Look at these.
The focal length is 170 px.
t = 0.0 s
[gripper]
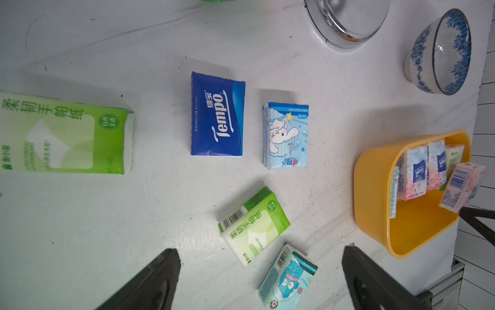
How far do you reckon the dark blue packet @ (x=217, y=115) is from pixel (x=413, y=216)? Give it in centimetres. 41.2 cm
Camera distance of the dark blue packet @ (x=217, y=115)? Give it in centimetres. 16.8 cm
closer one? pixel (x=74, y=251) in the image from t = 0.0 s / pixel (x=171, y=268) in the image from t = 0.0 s Pixel (x=171, y=268) in the image from t = 0.0 s
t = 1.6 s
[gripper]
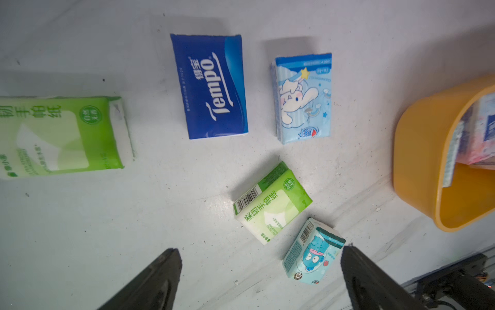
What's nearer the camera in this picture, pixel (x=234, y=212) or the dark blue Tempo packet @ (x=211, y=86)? The dark blue Tempo packet @ (x=211, y=86)
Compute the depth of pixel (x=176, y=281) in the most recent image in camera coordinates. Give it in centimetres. 9.1 cm
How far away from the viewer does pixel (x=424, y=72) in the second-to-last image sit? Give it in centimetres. 26.9 cm
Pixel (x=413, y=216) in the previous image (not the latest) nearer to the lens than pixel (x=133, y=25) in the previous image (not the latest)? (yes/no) No
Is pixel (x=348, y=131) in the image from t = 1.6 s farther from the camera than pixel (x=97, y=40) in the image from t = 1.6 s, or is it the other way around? Pixel (x=348, y=131) in the image from t = 1.6 s
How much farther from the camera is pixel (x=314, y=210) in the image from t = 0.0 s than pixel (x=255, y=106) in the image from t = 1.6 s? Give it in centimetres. 9.0 cm
